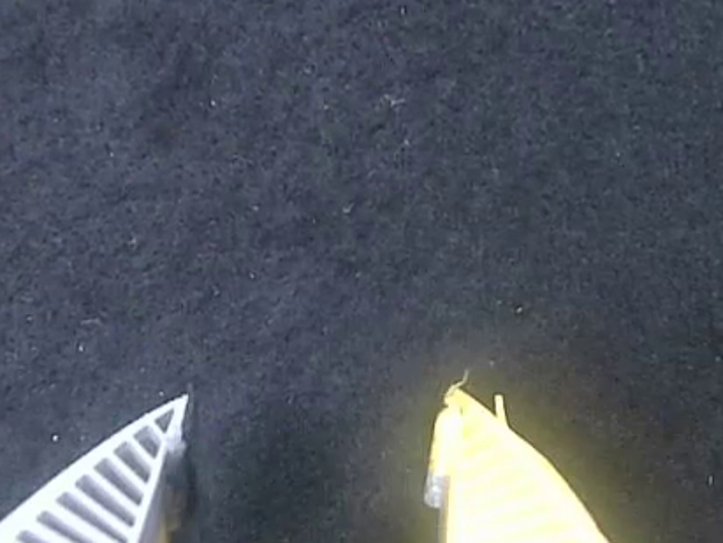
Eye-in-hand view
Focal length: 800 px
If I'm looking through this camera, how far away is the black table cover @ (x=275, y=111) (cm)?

~16.7 centimeters

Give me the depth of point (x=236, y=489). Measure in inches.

~5.8 inches

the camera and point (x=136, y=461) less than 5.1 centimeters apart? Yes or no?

no

